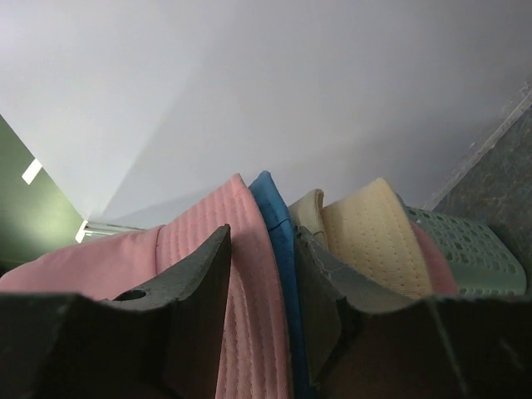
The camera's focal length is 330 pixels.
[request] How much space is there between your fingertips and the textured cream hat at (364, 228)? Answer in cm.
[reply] 5.6
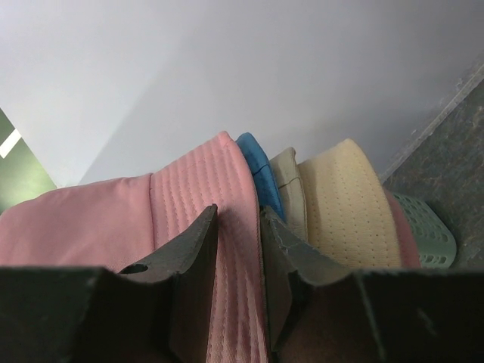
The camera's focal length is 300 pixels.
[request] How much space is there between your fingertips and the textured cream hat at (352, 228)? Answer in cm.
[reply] 6.0
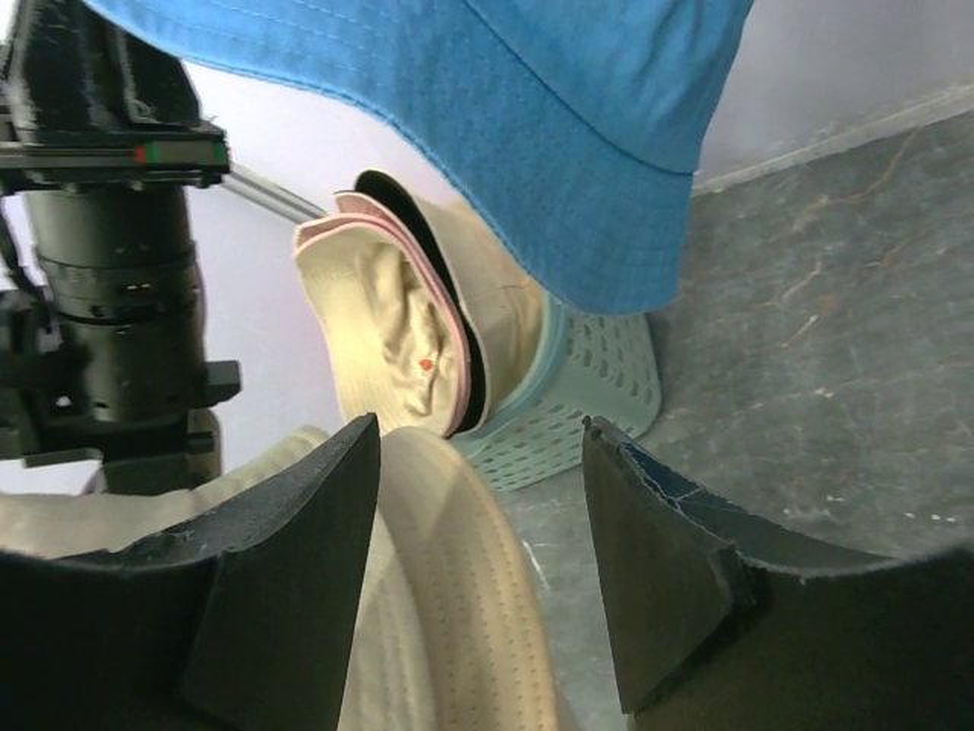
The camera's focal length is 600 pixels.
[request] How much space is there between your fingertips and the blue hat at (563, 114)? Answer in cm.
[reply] 9.4
